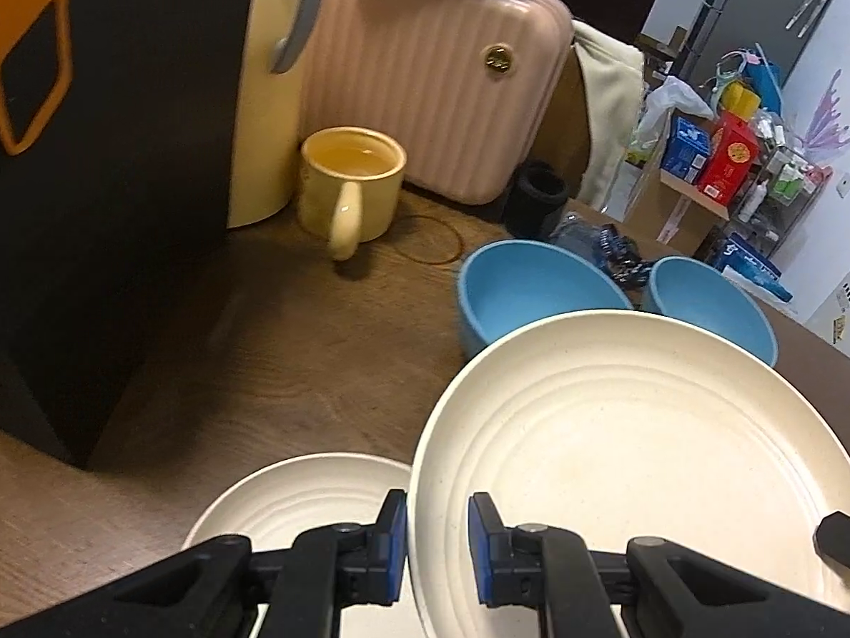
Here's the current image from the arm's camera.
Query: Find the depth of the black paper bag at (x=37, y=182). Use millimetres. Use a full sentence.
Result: The black paper bag at (x=37, y=182) appears at a camera distance of 180 millimetres.
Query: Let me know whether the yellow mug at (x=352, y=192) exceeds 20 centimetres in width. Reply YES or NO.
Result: NO
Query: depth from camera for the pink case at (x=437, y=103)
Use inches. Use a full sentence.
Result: The camera is separated from the pink case at (x=437, y=103) by 18.5 inches.
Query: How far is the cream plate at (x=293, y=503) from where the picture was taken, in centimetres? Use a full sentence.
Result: The camera sees the cream plate at (x=293, y=503) at a depth of 30.9 centimetres.
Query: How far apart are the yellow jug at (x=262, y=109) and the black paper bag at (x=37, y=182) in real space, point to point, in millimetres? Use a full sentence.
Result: The direct distance between the yellow jug at (x=262, y=109) and the black paper bag at (x=37, y=182) works out to 239 millimetres.
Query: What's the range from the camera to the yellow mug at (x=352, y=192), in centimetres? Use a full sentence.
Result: The camera sees the yellow mug at (x=352, y=192) at a depth of 42.0 centimetres.
